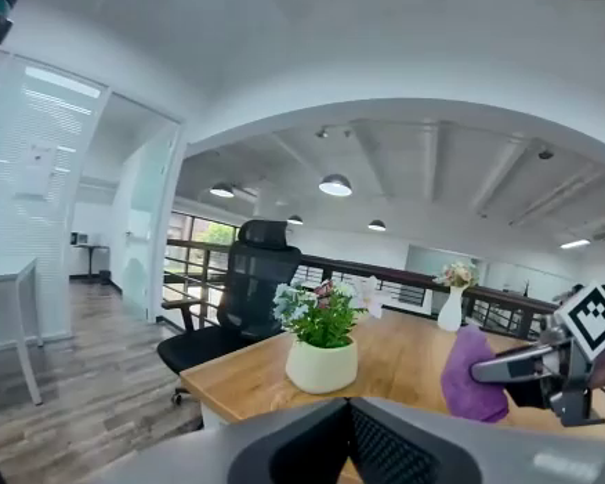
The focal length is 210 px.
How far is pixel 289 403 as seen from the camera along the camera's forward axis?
25.1cm

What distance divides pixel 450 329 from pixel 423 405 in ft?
2.032

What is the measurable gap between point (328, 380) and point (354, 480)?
0.163m

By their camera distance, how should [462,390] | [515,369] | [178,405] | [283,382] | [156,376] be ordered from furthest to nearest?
[156,376] → [178,405] → [283,382] → [462,390] → [515,369]

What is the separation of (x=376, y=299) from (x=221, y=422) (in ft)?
1.089

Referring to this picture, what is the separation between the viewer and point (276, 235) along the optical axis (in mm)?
1254

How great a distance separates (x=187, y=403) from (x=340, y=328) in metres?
1.360

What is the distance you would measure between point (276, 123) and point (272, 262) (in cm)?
139.4

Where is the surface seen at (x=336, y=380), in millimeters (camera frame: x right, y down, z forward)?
(50, 226, 288)

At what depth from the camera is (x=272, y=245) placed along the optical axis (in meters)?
1.260

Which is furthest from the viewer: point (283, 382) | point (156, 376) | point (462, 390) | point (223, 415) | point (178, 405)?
point (156, 376)

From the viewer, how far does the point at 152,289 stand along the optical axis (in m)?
2.233

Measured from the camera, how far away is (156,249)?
228.4 cm

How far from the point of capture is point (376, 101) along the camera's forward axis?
4.420ft

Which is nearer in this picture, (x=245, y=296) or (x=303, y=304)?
(x=303, y=304)

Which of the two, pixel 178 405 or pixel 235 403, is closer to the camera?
pixel 235 403

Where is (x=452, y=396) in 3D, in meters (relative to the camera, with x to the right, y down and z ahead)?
(0.190, 0.193, 0.175)

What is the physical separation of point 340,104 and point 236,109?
1236 millimetres

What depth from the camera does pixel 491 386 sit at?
14.4cm

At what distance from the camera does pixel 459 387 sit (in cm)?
17.3

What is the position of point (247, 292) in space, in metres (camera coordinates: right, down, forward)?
(-0.336, 0.295, 1.238)

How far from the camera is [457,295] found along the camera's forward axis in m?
0.709

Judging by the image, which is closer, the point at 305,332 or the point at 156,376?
the point at 305,332
